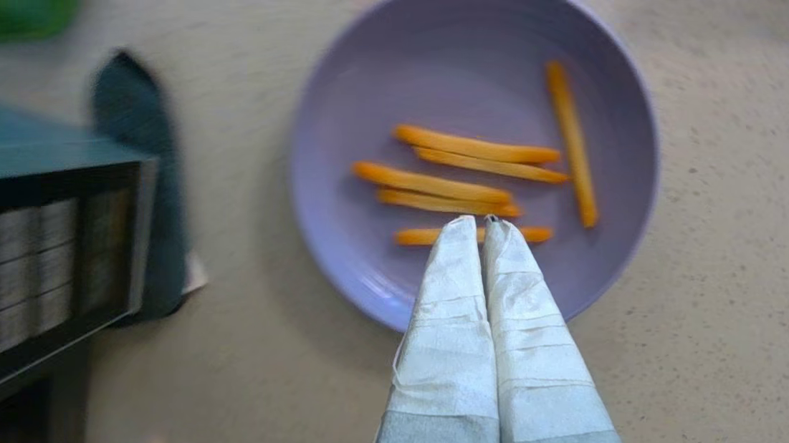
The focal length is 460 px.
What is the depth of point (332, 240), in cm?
27.8
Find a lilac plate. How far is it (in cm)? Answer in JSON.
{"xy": [435, 65], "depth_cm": 24.4}
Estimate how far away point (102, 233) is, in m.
0.25
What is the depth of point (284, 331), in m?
0.32
